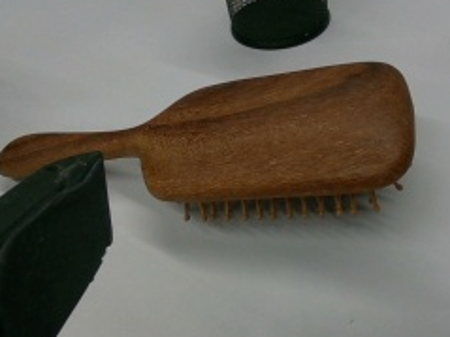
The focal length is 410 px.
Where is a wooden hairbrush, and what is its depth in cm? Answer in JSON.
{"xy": [272, 144], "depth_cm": 17.6}
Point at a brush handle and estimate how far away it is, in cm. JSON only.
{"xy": [34, 151], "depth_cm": 23.0}
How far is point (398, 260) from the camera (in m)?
0.18
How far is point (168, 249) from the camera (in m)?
0.20
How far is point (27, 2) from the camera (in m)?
0.46
